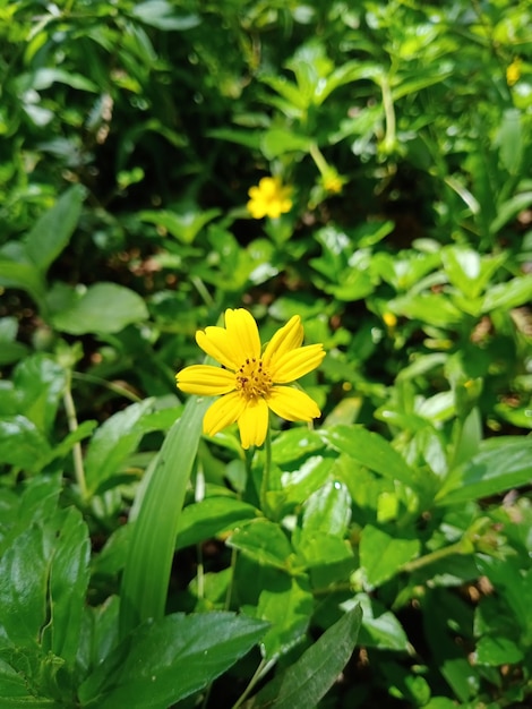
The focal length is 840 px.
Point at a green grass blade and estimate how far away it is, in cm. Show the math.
Pixel: (159, 521)
Opposite edges: (122, 637), (195, 396)
Span in the image = sqrt((195 - 122)^2 + (637 - 396)^2) = 252 px
Physical span ≈ 4.4 cm
Distance from the camera = focal length * physical span / span in the image = 840 * 4.4 / 252 = 14.7 cm
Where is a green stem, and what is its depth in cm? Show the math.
Pixel: (73, 428)
Opposite edges: (68, 372), (83, 498)
Span in the image = sqrt((83 - 68)^2 + (498 - 372)^2) = 127 px
Physical span ≈ 2.9 cm
Distance from the camera = focal length * physical span / span in the image = 840 * 2.9 / 127 = 19.2 cm
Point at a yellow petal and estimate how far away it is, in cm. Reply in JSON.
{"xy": [205, 381], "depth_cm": 13.8}
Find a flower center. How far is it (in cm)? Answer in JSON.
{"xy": [252, 379], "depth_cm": 14.0}
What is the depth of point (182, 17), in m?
0.230
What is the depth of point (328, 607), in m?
0.160
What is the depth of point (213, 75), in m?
0.264
